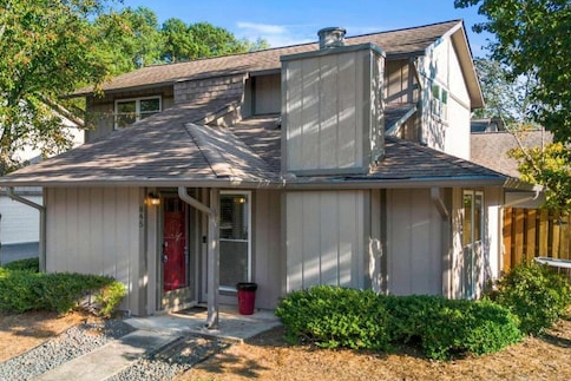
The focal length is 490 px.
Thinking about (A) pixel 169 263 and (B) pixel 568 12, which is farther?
(A) pixel 169 263

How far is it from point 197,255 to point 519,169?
32.8 ft

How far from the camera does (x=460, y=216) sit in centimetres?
928

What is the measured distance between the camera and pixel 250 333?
7.82m

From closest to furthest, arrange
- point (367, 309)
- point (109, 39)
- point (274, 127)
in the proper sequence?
point (367, 309)
point (274, 127)
point (109, 39)

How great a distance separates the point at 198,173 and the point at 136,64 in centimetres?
3585

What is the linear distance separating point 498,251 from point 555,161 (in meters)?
3.02

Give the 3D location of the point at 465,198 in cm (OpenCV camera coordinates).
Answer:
(349, 16, 970)

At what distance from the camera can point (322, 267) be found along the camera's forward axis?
27.4 ft

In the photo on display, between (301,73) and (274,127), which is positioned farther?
(274,127)

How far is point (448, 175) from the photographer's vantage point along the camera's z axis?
7.73 meters

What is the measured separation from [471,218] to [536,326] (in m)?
2.72

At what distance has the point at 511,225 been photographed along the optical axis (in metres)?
13.9

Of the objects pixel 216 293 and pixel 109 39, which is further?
pixel 109 39

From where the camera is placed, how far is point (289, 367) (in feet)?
21.1

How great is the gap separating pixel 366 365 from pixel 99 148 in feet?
23.5

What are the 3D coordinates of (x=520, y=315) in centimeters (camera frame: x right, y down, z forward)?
(372, 198, 788)

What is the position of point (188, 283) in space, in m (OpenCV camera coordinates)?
(-1.99, 1.91, 9.91)

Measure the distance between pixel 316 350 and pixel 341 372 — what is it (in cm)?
76

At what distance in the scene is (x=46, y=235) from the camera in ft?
32.2

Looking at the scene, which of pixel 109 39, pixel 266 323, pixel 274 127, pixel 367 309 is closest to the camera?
pixel 367 309

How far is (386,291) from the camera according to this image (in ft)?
29.0

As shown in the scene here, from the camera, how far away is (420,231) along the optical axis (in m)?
8.61
